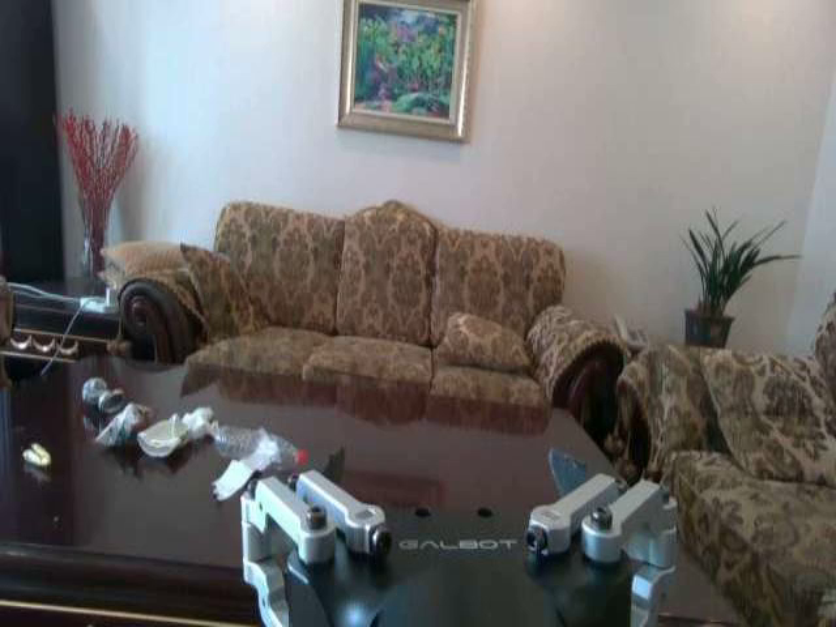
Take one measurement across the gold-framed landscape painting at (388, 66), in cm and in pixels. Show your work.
True size ≈ 79.7 cm
Edges: (342, 64), (469, 70)
Size in pixels = √((469 - 342)² + (70 - 64)²) = 127 px
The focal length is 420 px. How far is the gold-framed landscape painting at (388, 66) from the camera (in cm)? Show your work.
Depth = focal length · true size / size in pixels = 420 · 79.7 / 127 = 263.6 cm
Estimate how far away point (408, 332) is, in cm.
246.2
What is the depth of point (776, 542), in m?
1.077
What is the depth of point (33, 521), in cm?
73.3
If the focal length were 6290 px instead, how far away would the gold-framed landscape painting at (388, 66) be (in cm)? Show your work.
Depth = focal length · true size / size in pixels = 6290 · 79.7 / 127 = 3947.3 cm
